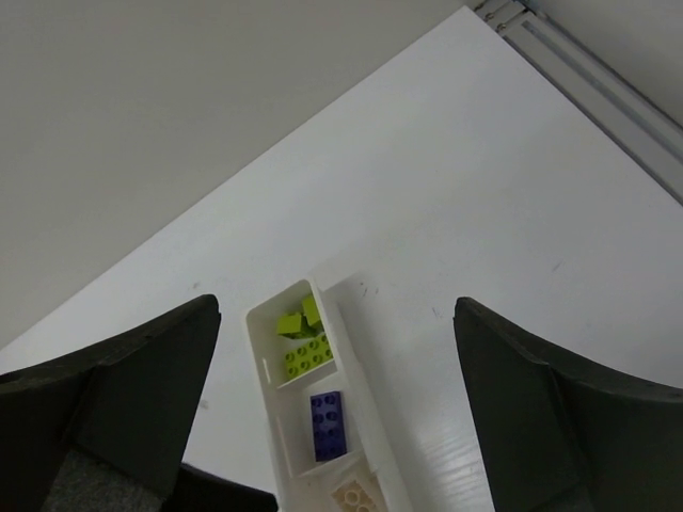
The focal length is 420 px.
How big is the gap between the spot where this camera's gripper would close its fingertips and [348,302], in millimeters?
329

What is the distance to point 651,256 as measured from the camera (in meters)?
0.354

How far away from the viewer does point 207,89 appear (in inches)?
20.67

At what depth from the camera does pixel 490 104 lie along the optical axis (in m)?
0.486

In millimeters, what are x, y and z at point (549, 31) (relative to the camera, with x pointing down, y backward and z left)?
(-266, -498, -238)

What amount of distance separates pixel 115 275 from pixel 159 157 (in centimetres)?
25.1

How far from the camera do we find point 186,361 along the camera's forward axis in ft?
0.403

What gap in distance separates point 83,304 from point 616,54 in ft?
2.789

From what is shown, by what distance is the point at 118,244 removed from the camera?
681 mm

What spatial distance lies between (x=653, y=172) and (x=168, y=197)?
617 millimetres

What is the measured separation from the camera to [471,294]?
414mm

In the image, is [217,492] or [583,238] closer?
[217,492]

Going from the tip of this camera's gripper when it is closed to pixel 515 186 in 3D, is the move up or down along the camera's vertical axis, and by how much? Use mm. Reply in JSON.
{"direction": "up", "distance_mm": 89}

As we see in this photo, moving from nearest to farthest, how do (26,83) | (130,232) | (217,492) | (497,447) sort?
(497,447) → (217,492) → (26,83) → (130,232)

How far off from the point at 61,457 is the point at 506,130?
18.97 inches

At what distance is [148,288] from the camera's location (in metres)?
0.651

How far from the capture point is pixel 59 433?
7.0 centimetres

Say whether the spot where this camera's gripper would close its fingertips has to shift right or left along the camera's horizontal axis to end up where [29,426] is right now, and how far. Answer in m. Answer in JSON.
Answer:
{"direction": "left", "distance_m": 0.044}

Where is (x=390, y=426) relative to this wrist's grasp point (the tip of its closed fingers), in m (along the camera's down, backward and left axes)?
(0.148, -0.254, -0.043)

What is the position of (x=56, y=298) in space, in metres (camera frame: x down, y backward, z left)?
(0.080, -0.729, 0.519)

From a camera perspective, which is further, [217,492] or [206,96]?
[206,96]

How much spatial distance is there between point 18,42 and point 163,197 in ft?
0.856

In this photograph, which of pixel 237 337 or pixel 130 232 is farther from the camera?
pixel 130 232

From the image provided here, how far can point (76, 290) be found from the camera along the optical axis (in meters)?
0.731

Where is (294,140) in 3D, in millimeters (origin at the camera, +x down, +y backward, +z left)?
(-167, -622, 85)

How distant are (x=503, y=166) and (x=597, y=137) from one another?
9.2 cm

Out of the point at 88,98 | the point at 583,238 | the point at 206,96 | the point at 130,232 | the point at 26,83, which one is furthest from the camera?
the point at 130,232
